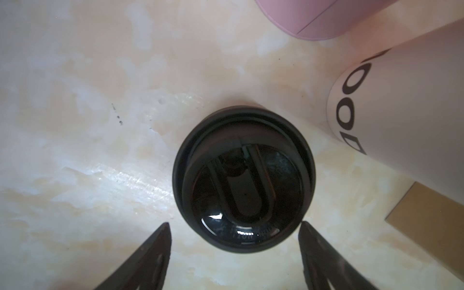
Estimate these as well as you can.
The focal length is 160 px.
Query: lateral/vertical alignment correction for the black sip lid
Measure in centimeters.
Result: right: 1 / up: 3
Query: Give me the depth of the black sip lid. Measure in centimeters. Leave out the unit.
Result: 8
